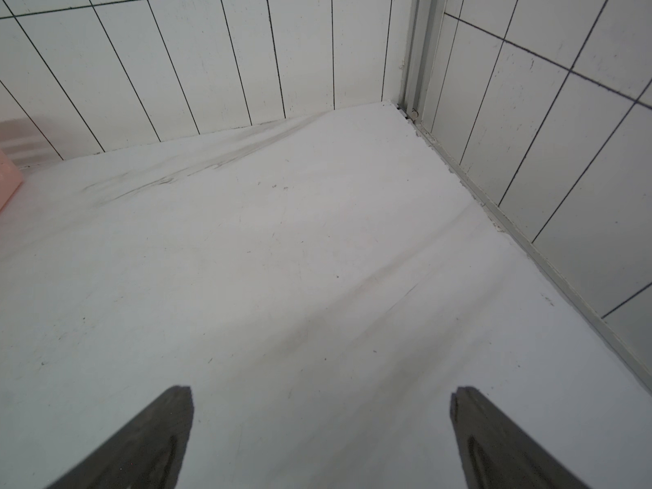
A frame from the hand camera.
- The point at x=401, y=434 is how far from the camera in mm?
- Somewhere near 151 millimetres.
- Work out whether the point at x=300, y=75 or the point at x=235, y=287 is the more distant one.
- The point at x=300, y=75, it's more distant.
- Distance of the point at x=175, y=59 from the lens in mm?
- The point at x=175, y=59 sits about 339 millimetres away.
